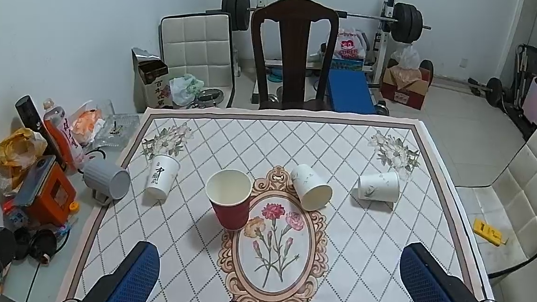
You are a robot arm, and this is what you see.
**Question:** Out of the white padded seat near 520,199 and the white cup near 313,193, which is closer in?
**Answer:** white cup

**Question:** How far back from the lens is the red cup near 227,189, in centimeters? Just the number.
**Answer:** 54.8

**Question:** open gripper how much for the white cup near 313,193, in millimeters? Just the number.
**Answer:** 62

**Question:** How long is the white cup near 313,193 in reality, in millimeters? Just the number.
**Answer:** 105

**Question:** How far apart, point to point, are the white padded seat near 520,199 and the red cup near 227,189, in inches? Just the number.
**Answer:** 45.1

